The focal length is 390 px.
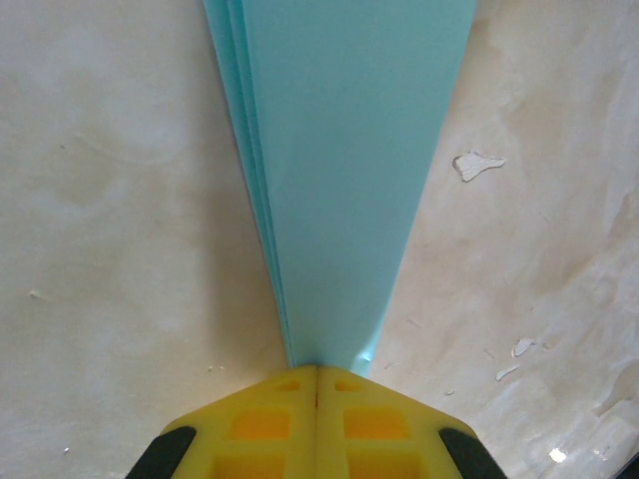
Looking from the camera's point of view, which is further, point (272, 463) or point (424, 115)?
point (424, 115)

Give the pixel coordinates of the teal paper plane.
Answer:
(344, 161)

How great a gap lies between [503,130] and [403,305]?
4.9cm

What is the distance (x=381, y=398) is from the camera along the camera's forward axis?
75 millimetres

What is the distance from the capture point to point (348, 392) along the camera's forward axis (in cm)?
7.7

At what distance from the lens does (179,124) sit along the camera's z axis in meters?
0.06

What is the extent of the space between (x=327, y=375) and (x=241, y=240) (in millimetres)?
35

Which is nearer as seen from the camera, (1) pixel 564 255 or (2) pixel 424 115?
(2) pixel 424 115

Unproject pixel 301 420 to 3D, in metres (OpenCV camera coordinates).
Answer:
(-0.002, 0.030, 0.067)

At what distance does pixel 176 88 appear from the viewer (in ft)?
0.20

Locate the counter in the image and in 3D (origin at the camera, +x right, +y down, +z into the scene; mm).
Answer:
(111, 221), at (-33, -4, 63)

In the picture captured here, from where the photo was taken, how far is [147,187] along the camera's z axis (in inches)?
2.51

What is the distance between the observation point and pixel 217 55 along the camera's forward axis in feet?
0.20

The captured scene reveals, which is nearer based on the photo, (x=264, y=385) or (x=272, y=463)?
(x=272, y=463)

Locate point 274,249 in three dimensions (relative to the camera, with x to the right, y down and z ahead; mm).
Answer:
(-8, 1, 78)

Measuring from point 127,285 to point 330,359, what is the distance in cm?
4.9

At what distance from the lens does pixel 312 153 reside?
74mm

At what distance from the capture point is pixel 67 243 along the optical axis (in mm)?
61

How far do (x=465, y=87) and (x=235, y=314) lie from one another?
0.227ft
